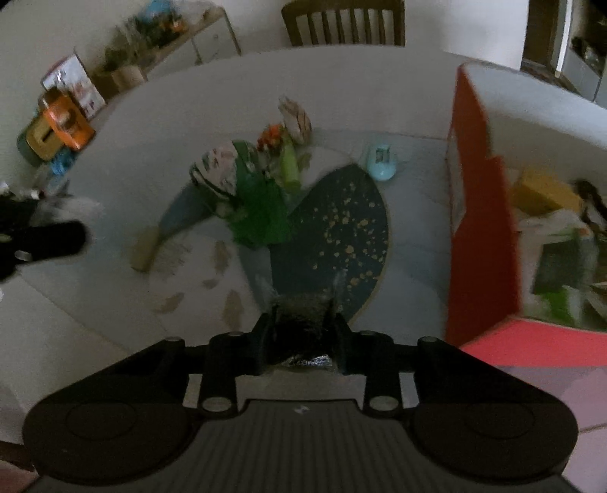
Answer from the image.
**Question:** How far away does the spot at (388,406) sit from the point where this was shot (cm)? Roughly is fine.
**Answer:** about 5 cm

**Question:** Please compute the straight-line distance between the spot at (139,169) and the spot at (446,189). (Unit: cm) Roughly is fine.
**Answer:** about 41 cm

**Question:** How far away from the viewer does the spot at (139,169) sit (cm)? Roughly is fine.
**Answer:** about 37 cm

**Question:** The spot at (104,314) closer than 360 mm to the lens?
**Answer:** yes

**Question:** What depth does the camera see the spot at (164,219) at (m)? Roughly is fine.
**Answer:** about 0.30 m

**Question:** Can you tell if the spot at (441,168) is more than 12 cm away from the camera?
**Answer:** yes

